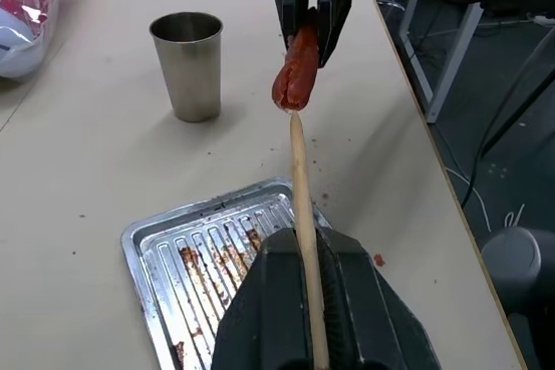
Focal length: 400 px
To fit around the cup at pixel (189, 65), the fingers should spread 52 millimeters.
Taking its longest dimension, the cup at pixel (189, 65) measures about 99 millimeters.
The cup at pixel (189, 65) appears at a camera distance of 339 millimeters.
